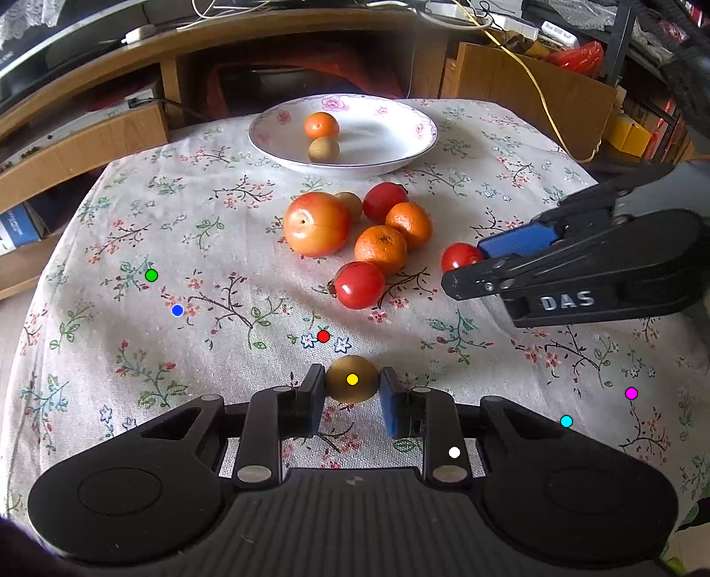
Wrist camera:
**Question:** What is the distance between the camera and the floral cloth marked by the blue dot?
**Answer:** Somewhere near 7.4 in.

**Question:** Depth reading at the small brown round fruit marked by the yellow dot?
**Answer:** 5.7 in, roughly.

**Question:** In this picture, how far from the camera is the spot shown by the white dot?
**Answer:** The depth is 2.7 in.

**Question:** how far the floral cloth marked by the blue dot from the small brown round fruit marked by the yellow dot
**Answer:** roughly 4.8 in

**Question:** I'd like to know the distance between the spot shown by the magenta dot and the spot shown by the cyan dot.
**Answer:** They're about 2.7 in apart.

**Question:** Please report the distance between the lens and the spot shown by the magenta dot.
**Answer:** About 6.3 in.

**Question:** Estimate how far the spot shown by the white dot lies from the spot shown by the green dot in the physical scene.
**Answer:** That's roughly 8.7 in.

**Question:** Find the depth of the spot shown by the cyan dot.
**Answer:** It's roughly 6.0 in from the lens.

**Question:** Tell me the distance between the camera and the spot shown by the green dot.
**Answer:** Roughly 8.0 in.

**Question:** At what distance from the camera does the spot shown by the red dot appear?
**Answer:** That's 7.3 in.

